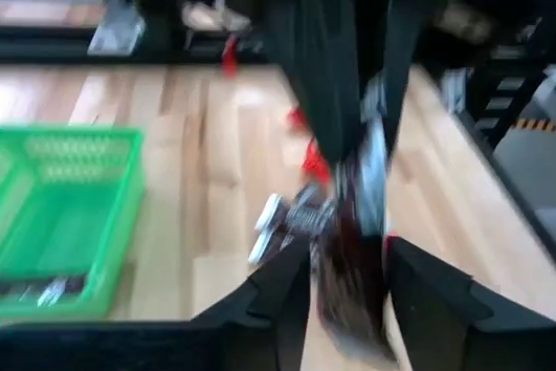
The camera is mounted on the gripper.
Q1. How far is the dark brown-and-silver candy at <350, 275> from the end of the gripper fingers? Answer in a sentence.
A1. The gap from the gripper tips to the dark brown-and-silver candy at <350, 275> is around 8 millimeters.

